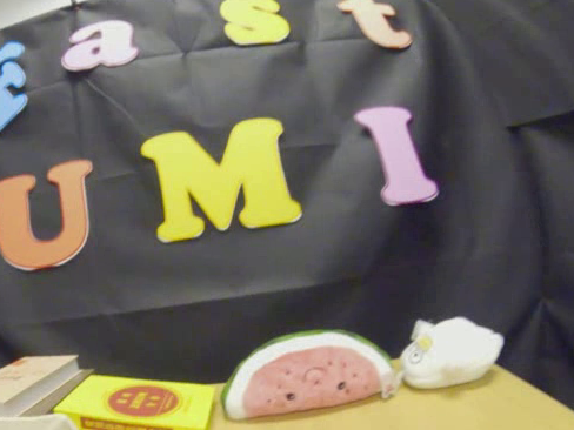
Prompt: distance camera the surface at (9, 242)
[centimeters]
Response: 84.7

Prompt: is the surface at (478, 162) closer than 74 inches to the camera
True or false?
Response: True

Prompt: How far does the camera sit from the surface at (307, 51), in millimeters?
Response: 1025

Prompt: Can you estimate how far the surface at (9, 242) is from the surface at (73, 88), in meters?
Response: 0.559

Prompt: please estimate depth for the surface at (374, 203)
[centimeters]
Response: 96.0

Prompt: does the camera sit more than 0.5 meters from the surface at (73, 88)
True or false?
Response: True

